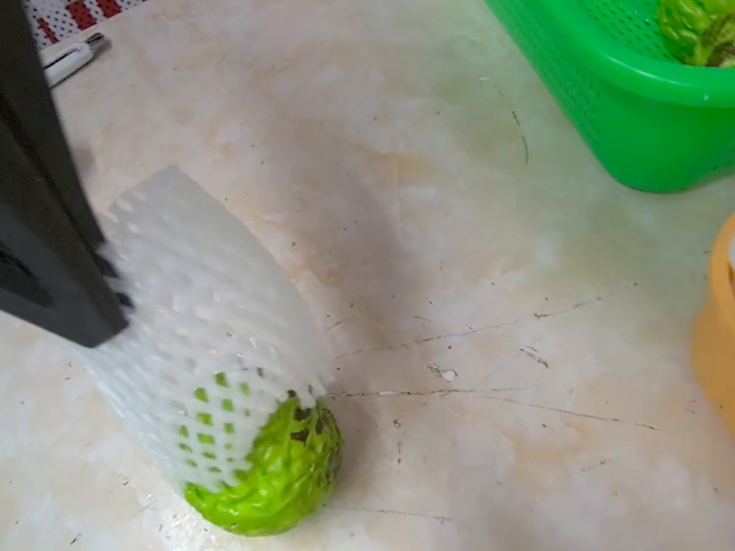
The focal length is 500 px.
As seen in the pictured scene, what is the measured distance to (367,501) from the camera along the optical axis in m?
0.227

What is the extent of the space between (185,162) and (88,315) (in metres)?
0.277

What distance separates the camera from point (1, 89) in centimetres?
11.0

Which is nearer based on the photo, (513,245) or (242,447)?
(242,447)

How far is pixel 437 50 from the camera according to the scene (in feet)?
1.327

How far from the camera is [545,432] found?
230 mm

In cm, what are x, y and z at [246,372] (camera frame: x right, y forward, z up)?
(-3.7, 15.5, -2.8)

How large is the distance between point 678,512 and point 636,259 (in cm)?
12.5

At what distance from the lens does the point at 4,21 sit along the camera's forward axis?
11.1 centimetres

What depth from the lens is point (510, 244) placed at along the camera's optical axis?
0.292m

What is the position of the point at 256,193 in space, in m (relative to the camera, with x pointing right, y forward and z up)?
(-0.076, 0.354, 0.052)

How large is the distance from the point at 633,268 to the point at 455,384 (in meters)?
0.116

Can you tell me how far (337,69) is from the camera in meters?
0.415

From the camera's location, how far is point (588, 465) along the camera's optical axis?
0.218 meters

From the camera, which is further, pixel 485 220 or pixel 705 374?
pixel 485 220

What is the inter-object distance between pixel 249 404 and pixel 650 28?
0.373m

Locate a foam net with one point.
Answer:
(202, 308)

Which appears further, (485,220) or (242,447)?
(485,220)
